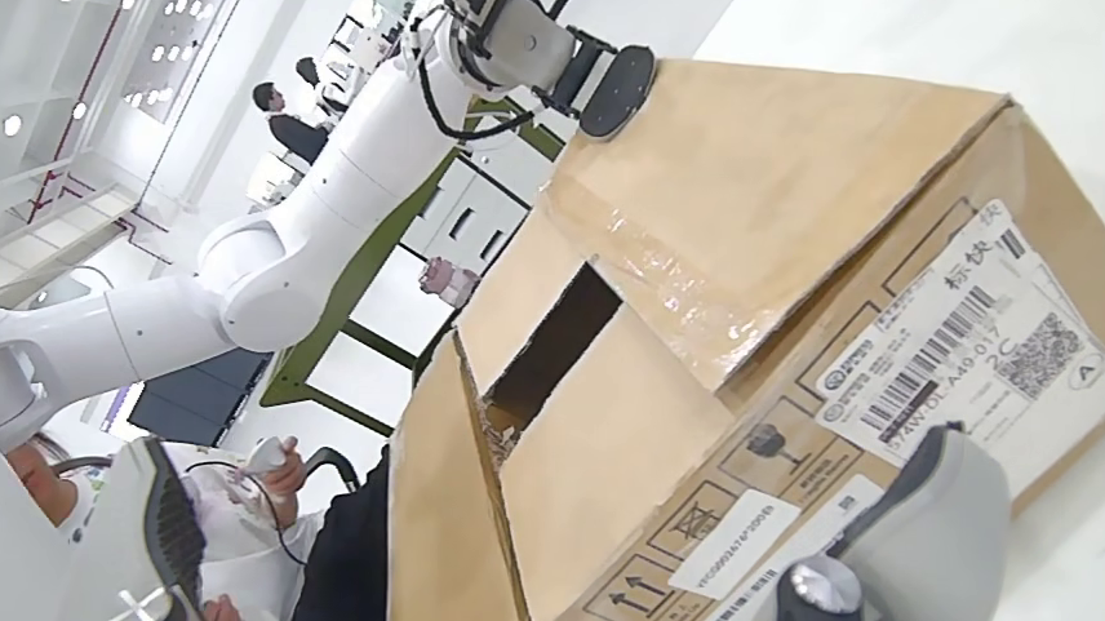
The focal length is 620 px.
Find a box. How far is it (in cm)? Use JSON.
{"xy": [739, 304], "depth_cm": 21.5}
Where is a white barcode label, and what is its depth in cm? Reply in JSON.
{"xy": [985, 346], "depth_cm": 19.6}
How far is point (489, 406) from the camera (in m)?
0.39
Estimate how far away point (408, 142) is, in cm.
51.9
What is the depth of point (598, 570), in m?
0.23
